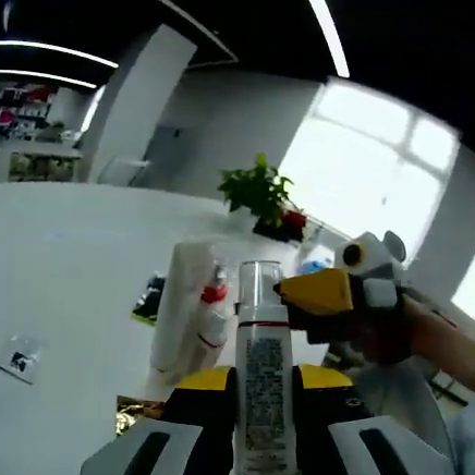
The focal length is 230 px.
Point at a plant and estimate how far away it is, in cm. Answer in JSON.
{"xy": [258, 187], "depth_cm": 100.7}
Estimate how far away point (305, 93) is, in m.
2.072
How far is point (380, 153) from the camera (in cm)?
193.0
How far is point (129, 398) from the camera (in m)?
0.201
